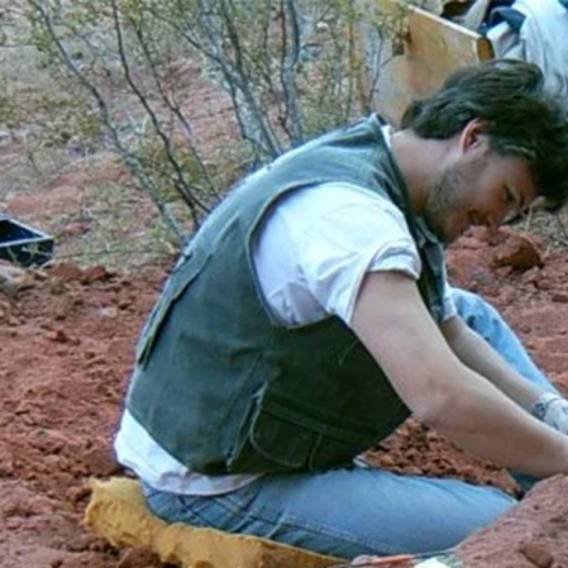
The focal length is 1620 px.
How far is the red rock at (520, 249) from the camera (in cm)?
541.8
